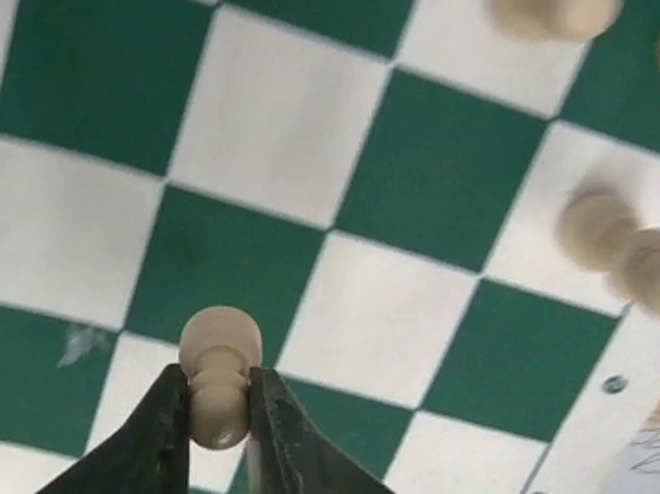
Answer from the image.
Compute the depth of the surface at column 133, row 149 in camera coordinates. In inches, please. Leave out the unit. 6.3
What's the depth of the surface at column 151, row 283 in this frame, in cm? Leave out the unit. 17.2
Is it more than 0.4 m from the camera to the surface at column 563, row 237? No
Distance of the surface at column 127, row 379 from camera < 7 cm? No
